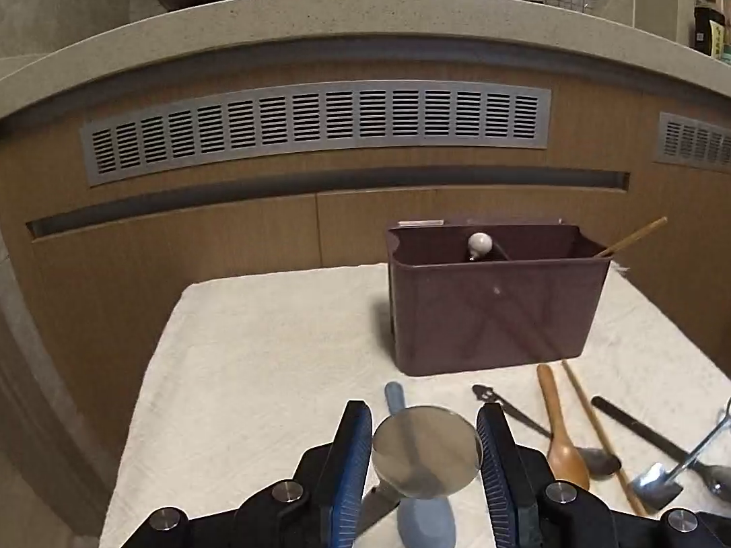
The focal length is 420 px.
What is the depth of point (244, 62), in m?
0.368
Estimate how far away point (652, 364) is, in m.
0.359
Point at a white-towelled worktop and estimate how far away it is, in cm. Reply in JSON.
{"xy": [259, 360], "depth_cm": 35.2}
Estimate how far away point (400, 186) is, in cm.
49.5
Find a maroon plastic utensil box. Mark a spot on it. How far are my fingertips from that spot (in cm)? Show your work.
Where the fingertips would meet: pixel (421, 410), depth ~ 13.1 cm
Maroon plastic utensil box: pixel (498, 299), depth ~ 31.8 cm
Forward = object depth - fingertip depth = 31.8 - 13.1 = 18.7 cm
Right of the fingertips ~ 6.0 cm
Down from the fingertips ~ -3.7 cm
Total distance = sqrt(forward**2 + right**2 + down**2) = sqrt(18.7**2 + 6.0**2 + (-3.7)**2) = 20.0 cm
